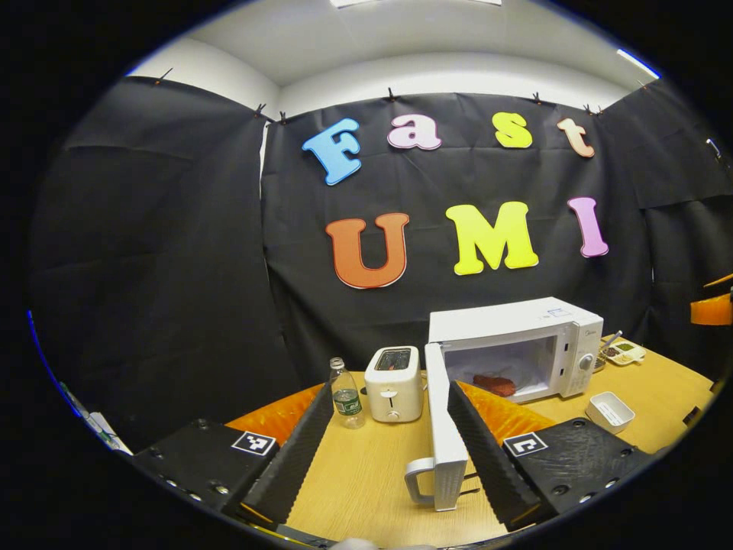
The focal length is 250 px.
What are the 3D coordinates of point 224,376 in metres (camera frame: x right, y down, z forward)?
(-0.486, 0.373, 0.644)

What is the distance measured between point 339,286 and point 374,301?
0.14 m

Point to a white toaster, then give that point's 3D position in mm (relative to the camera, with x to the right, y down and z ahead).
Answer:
(393, 381), at (50, 249, 457)

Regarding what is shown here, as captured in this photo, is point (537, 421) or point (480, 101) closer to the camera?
point (537, 421)

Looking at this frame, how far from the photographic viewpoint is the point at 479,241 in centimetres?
80.8

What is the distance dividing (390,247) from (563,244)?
0.70 meters

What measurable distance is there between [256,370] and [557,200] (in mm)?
1384

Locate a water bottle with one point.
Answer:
(346, 393)

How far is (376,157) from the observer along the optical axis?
2.854 feet

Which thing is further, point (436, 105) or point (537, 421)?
point (436, 105)

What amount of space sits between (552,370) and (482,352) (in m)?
0.23

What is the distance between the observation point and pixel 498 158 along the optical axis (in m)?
0.78

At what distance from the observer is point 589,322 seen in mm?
332

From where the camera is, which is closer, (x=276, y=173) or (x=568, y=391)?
(x=568, y=391)

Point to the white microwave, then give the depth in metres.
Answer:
[515, 336], 0.395 metres

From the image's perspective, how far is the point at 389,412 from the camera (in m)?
0.47

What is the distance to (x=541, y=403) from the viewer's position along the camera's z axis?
38.8 centimetres

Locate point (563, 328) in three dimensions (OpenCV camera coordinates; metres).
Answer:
(0.403, 0.128, 0.371)

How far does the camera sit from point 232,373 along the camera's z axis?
673mm

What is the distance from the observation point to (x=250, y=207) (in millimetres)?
831
